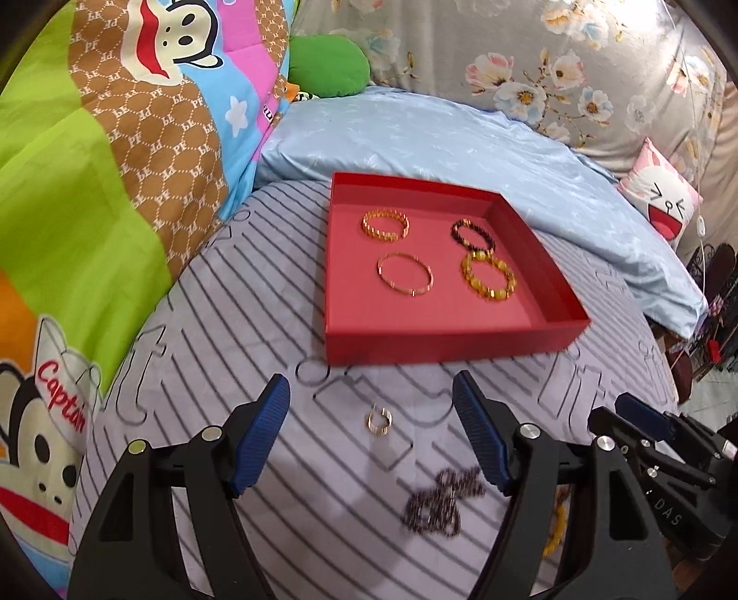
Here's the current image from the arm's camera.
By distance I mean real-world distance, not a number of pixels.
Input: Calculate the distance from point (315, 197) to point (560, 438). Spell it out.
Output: Forty centimetres.
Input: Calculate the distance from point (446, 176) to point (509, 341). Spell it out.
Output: Thirty centimetres.
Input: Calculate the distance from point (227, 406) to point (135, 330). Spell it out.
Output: Twelve centimetres.
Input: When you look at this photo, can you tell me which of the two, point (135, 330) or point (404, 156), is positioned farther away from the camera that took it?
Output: Point (404, 156).
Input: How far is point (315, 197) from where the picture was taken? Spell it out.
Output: Thirty-seven centimetres.
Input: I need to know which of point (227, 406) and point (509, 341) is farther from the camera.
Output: Point (509, 341).
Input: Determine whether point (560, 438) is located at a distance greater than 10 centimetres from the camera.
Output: Yes.
